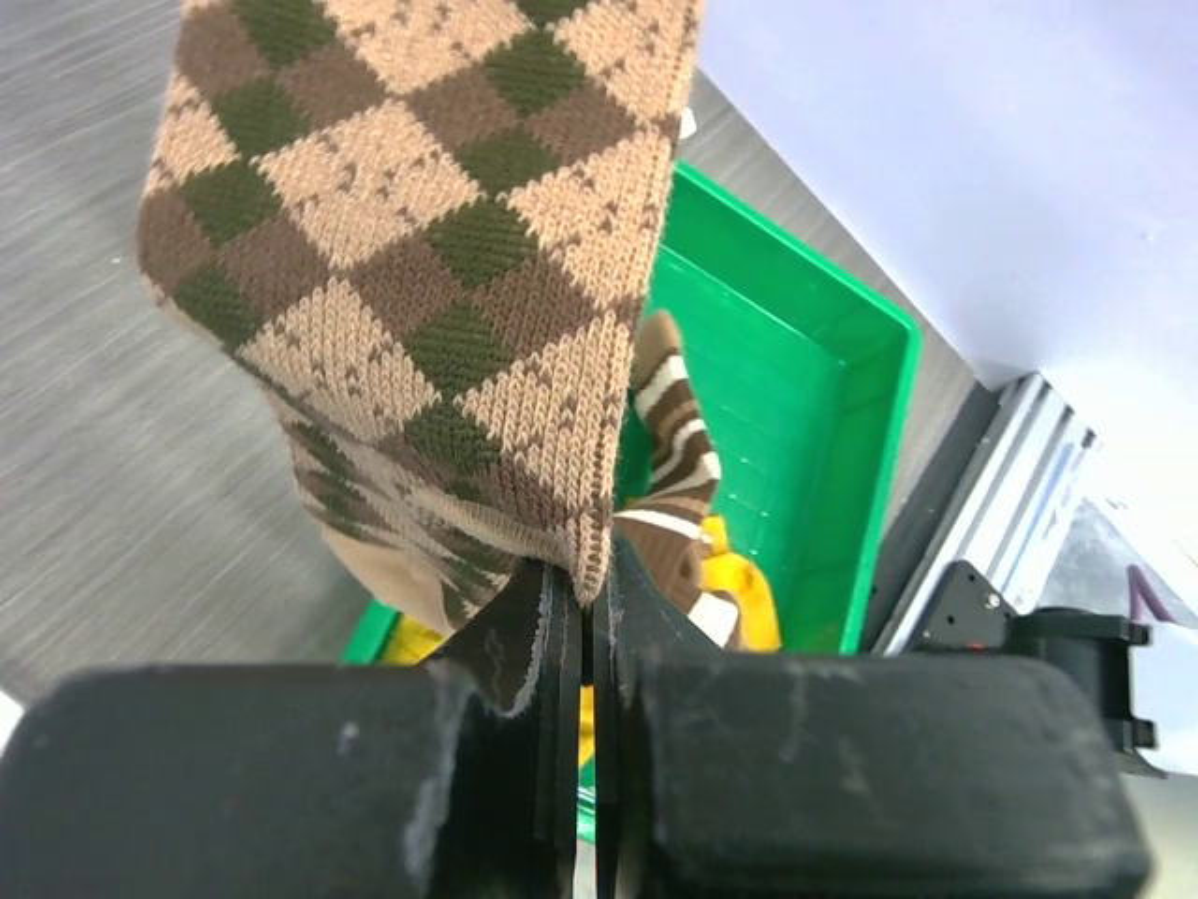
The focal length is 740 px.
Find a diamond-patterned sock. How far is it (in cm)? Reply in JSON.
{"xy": [431, 281], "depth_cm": 10.2}
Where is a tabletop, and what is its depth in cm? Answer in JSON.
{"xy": [113, 487], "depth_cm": 33.9}
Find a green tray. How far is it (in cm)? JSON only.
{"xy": [805, 338], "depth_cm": 53.4}
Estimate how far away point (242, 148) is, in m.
0.106
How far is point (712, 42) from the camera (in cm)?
56.7
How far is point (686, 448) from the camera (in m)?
0.390
